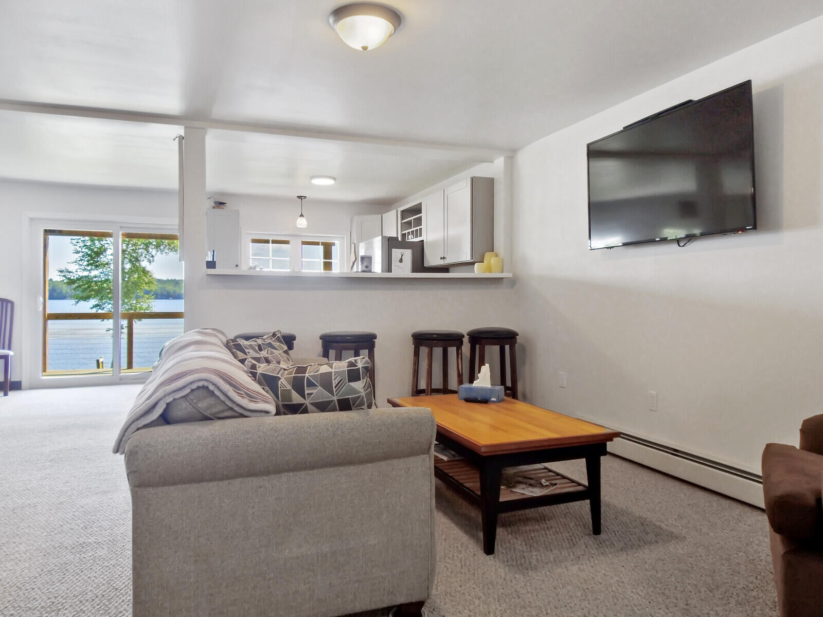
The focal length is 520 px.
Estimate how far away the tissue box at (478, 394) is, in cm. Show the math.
Edge pixels: (457, 392), (504, 394)
Physical size ≈ 26.1 cm
Apparent size = √((504 − 457)² + (394 − 392)²) = 47 px
Depth = focal length × physical size / apparent size = 520 × 26.1 / 47 = 288.8 cm
